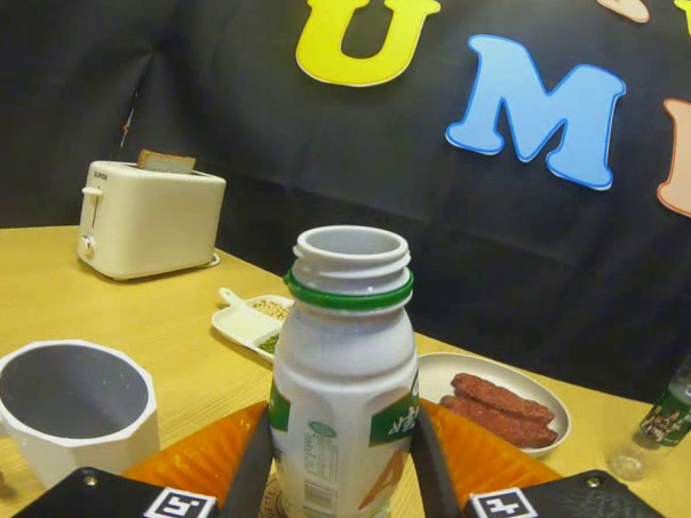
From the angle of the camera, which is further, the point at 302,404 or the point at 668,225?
the point at 668,225

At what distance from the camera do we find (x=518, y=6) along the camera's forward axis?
582 mm

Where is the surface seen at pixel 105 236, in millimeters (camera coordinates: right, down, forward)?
(-350, -38, 468)

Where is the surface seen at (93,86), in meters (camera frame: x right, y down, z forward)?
(-0.783, -0.612, 0.846)

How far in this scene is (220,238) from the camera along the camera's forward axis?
3.002 feet

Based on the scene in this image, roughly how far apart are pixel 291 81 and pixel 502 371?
2.723 ft

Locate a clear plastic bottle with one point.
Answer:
[689, 389]

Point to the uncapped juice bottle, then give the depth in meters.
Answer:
[343, 392], 0.104 meters

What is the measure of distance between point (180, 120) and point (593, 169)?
1058 millimetres

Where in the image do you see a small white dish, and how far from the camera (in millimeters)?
(251, 320), 429 millimeters

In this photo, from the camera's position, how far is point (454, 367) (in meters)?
0.401

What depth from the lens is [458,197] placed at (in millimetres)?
689

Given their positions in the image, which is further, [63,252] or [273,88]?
[273,88]

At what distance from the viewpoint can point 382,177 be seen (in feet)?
2.439

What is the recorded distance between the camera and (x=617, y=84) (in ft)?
1.754

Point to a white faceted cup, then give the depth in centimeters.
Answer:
[74,413], 14.8 centimeters

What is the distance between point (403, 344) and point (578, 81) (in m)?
0.777

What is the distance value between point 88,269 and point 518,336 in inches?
30.97

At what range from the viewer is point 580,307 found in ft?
2.038

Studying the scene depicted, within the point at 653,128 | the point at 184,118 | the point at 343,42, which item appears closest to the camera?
the point at 653,128

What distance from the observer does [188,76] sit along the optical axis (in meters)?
0.937

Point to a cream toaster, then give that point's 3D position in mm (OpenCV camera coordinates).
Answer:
(148,217), at (-296, -71, 506)
